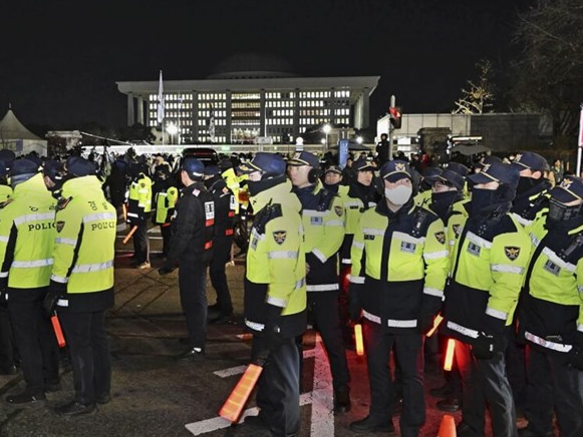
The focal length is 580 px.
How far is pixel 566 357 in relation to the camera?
407 cm

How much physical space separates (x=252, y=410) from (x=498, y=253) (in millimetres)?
2488

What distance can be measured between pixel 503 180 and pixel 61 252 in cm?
340

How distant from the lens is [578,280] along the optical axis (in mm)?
3940

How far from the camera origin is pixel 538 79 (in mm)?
33952

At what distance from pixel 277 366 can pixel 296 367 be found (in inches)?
6.7

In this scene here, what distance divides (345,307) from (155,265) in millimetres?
4949

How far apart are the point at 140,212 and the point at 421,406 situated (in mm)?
7332

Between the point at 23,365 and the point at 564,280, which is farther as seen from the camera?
the point at 23,365

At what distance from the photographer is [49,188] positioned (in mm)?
5600

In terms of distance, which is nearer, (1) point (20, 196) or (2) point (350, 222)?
(1) point (20, 196)

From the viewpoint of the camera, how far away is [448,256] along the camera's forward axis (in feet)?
14.6

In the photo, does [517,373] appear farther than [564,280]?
Yes

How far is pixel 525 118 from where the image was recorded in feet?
128

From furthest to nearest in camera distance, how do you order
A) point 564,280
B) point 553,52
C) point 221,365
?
point 553,52 → point 221,365 → point 564,280

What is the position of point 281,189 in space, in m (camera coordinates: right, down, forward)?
(-0.08, -0.21, 4.25)

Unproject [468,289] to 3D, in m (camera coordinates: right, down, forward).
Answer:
(1.25, 0.50, 4.25)

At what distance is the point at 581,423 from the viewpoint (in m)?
4.15

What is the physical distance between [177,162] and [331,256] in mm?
15794

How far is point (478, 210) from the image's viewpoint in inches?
167

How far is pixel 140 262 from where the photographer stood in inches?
425

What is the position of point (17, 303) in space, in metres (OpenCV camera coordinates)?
(-2.35, 0.73, 4.83)

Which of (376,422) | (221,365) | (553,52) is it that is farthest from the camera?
(553,52)
